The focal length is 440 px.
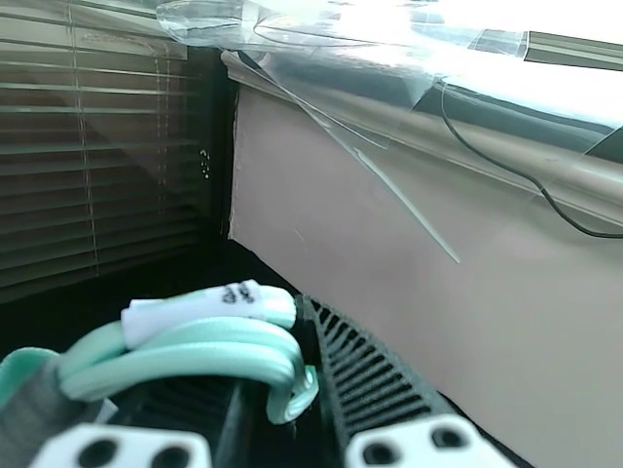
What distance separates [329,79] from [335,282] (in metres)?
0.25

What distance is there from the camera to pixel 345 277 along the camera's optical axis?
544 millimetres

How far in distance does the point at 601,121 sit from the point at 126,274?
0.56 metres

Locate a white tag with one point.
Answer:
(196, 305)

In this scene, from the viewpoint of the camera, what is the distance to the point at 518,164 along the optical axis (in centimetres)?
33.2

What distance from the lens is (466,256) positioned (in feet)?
1.35

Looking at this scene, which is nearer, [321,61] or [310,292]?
[321,61]

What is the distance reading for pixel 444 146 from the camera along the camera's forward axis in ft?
1.23

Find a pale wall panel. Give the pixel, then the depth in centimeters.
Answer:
(389, 274), 49.2 centimeters

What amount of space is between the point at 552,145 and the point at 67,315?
0.53 meters

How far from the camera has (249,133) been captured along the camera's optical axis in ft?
1.93

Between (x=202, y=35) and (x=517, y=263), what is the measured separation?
349 mm

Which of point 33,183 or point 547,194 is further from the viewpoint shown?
point 33,183

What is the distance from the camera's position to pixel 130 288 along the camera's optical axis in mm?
595

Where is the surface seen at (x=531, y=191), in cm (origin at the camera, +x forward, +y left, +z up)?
(34.2, -17.1, 2.9)

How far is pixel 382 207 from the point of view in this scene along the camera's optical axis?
1.526ft

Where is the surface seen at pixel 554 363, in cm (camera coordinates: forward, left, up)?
(38.5, -21.3, -11.6)

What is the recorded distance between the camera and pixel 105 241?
570 mm

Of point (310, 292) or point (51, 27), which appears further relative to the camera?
point (310, 292)
